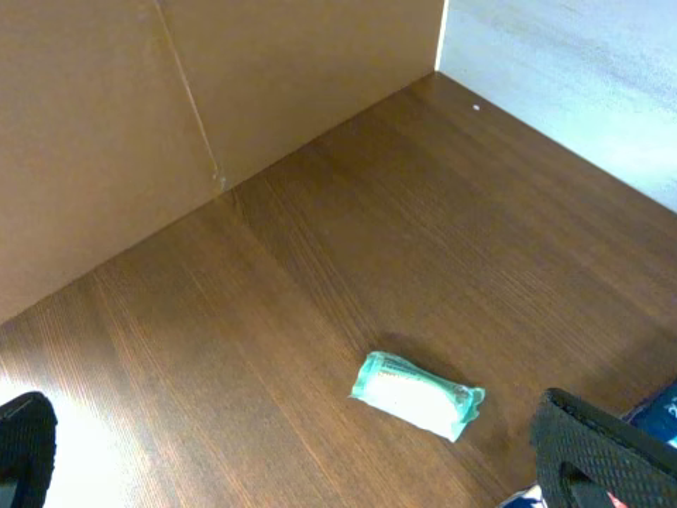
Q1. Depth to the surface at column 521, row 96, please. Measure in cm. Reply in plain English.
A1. The distance between the lens and the surface at column 521, row 96 is 68.7 cm.

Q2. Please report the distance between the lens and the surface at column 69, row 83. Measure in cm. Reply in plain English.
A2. In camera coordinates, the surface at column 69, row 83 has a depth of 42.6 cm.

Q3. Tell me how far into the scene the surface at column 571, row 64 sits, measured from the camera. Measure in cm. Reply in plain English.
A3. The camera is separated from the surface at column 571, row 64 by 59.6 cm.

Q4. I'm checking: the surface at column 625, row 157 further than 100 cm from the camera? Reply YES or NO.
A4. NO.

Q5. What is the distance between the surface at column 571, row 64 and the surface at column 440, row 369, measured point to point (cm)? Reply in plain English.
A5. The vector from the surface at column 571, row 64 to the surface at column 440, row 369 has a length of 42.2 cm.

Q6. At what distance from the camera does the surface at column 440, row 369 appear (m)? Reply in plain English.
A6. From the viewpoint of this photo, the surface at column 440, row 369 is 0.493 m away.

